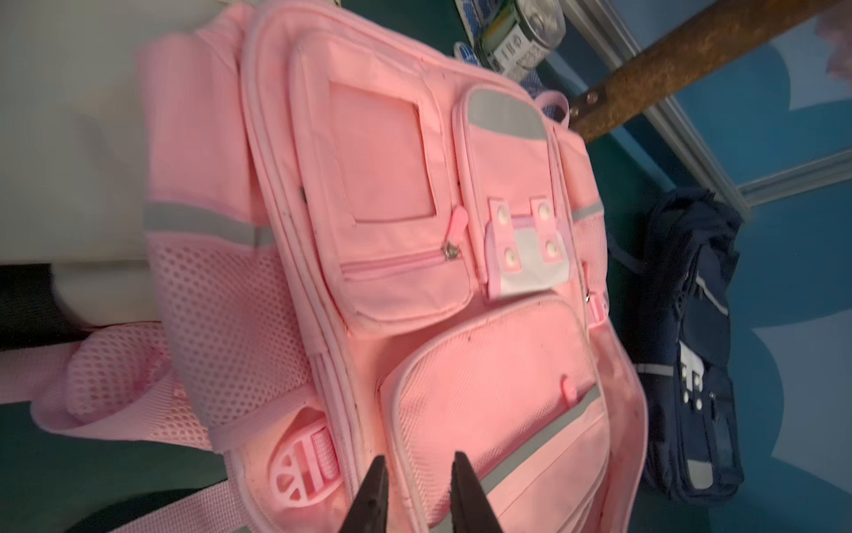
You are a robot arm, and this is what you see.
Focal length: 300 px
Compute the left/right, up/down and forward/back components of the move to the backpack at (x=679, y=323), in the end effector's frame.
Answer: 33.2 centimetres right, 13.0 centimetres down, 25.7 centimetres forward
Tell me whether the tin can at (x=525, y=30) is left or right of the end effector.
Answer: right
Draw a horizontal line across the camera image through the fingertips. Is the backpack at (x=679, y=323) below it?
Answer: no
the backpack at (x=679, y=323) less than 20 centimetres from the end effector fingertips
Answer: no
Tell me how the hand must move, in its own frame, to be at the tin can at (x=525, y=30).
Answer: 9.7 centimetres right, 15.8 centimetres up, 28.5 centimetres forward
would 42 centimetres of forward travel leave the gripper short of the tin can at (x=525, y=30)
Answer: no
